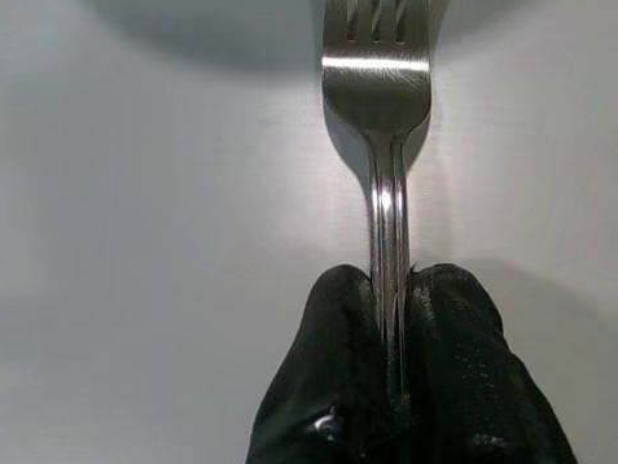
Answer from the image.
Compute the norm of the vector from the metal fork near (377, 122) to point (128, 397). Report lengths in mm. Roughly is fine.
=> Close to 73 mm.
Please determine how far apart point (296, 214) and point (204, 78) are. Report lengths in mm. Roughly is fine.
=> I get 38 mm.
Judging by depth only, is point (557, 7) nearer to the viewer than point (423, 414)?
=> no
